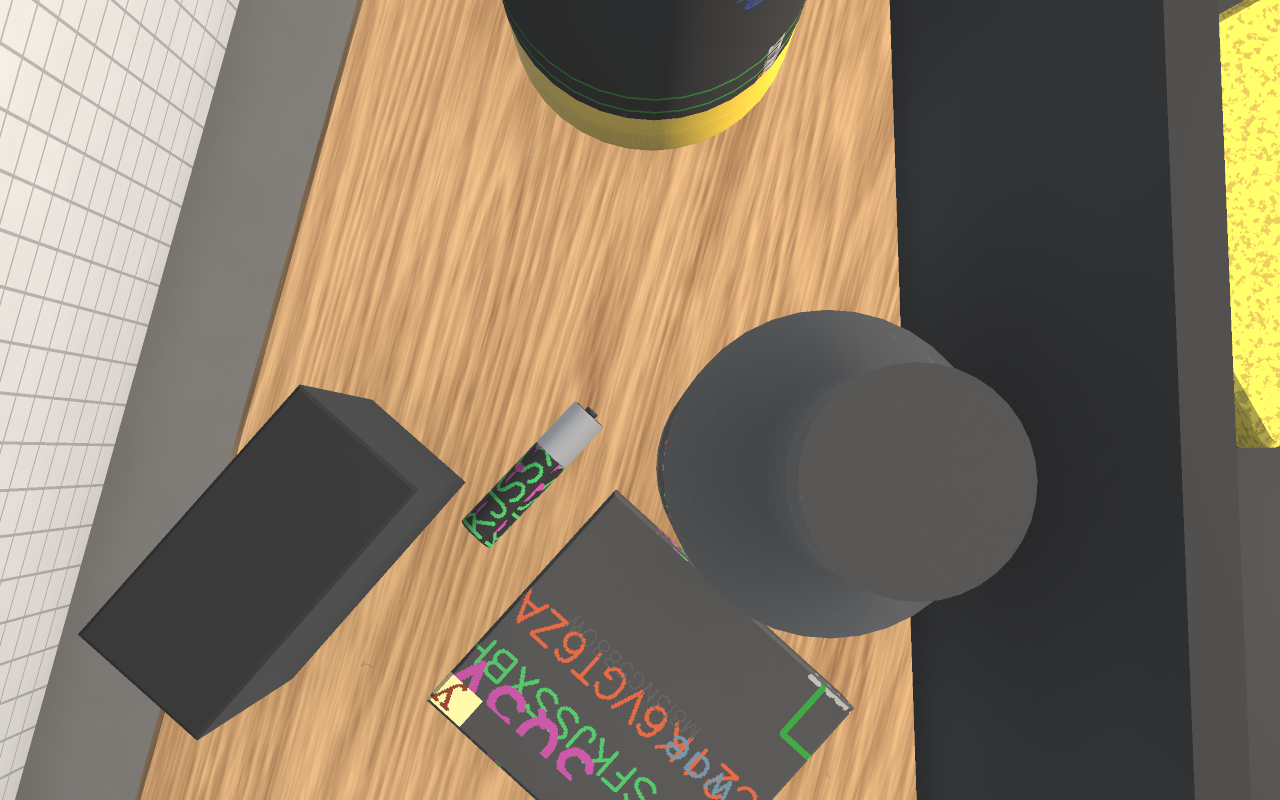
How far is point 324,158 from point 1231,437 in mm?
285

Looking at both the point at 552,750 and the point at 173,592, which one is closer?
the point at 173,592

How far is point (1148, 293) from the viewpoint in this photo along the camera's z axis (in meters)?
0.225

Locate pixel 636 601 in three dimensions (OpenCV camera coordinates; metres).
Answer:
(-0.001, 0.051, 0.406)

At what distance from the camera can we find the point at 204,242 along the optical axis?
1270 millimetres

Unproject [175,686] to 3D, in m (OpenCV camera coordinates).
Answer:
(-0.097, 0.060, 0.336)

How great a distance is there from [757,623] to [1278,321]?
150mm

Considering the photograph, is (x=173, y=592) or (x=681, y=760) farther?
(x=681, y=760)

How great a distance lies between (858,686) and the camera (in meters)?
0.431

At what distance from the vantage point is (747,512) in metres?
0.262

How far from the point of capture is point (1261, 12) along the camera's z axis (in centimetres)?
40.5

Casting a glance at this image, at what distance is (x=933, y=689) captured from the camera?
1.313 feet

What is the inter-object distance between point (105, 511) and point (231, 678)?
38.75 inches

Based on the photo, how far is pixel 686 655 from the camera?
1.331ft

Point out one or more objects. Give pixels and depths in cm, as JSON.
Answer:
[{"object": "bottle", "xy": [847, 476], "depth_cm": 20.2}]

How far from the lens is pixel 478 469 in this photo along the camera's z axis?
43.3 cm

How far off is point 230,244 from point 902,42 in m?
0.936

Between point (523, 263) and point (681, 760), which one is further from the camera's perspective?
point (523, 263)
